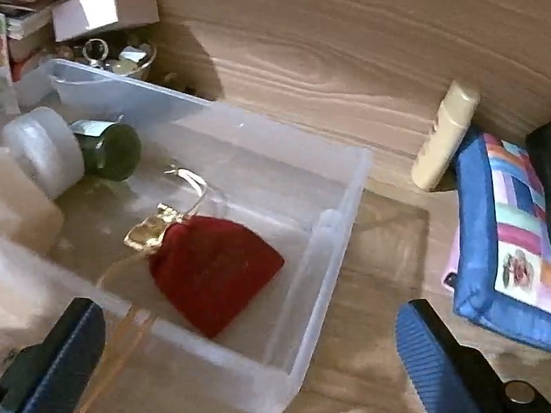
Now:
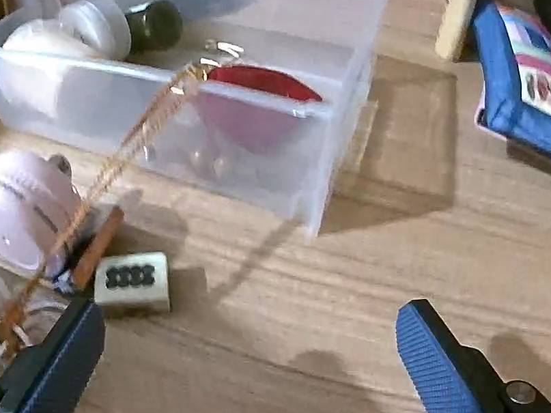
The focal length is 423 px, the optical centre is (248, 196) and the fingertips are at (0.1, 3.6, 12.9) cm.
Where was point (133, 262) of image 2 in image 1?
out of view
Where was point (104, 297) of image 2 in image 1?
out of view
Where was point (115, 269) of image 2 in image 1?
out of view
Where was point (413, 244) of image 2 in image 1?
out of view
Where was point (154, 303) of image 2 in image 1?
out of view
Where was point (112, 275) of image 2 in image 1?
out of view
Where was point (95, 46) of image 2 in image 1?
[43, 181]
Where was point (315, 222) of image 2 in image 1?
out of view
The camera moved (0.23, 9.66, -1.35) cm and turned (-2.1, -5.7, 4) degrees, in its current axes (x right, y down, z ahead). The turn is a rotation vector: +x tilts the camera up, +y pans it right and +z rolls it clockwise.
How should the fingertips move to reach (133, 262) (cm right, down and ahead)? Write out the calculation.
In image 1: out of view, so can't triangulate
Depth by eye ≈ 18.6 cm
Right of the camera ≈ -5.2 cm
Down from the camera ≈ 3.0 cm
Offset = (right, down, depth) − fingertips = (-5.2, 3.0, 18.6) − (0.1, 3.6, 12.9) = (-5.3, -0.6, 5.7) cm
Between the fingers? no
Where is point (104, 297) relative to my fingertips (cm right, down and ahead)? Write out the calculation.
In image 1: out of view, so can't triangulate
Depth by eye ≈ 17.4 cm
Right of the camera ≈ -6.3 cm
Down from the camera ≈ 4.4 cm
Offset = (right, down, depth) − fingertips = (-6.3, 4.4, 17.4) − (0.1, 3.6, 12.9) = (-6.4, 0.8, 4.5) cm
Between the fingers? no
